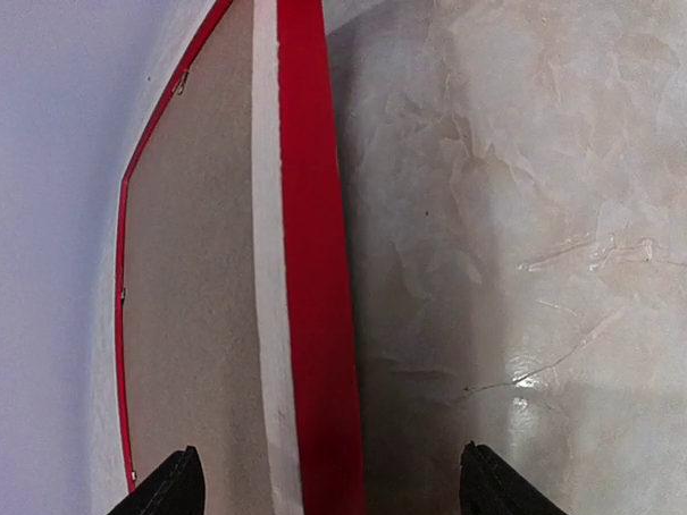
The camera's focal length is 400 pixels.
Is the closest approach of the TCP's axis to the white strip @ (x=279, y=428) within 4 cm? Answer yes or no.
yes
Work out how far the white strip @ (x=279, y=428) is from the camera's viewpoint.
9.6 cm
